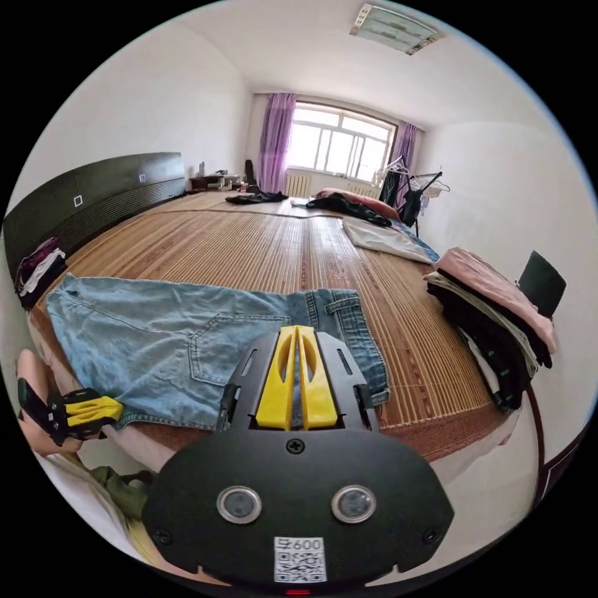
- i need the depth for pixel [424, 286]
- Around 71 centimeters.
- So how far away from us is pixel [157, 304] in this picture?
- Around 42 centimeters.
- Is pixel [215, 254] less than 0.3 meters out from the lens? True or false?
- False.
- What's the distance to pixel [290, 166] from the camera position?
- Around 413 centimeters.
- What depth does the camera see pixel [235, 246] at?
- Around 76 centimeters.
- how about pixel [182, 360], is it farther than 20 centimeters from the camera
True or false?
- True.
